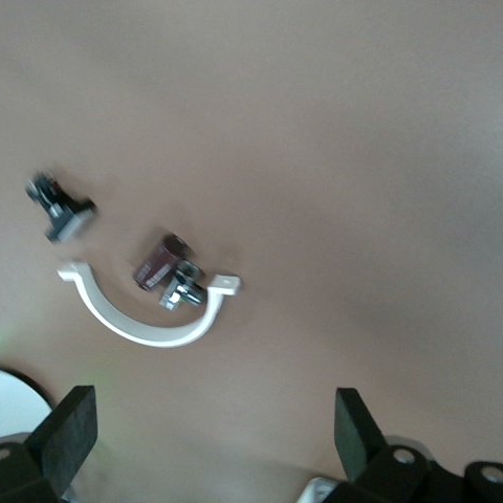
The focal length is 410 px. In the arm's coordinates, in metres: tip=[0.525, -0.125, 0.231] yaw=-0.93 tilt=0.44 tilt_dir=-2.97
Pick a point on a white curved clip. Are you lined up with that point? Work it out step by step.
White curved clip: at (149, 336)
Where the gripper would land: (283, 203)
Offset right in the image ≈ -0.149 m
Offset up in the image ≈ -0.167 m
Image right, in the arm's axes = (cos(yaw), sin(yaw)) = (cos(-0.93), sin(-0.93)) = (0.598, -0.802)
Image up, in the arm's axes = (-sin(yaw), cos(yaw)) = (0.802, 0.598)
Move = offset right × image right + offset up × image up = -0.149 × (0.598, -0.802) + (-0.167) × (0.802, 0.598) = (-0.223, 0.020) m
Target = tip + move = (0.525, -0.125) + (-0.223, 0.020) = (0.302, -0.105) m
Distance to move = √((-0.223)² + 0.020²) = 0.224 m
Lined up (within 0.02 m)? 0.224 ≥ 0.02, so no
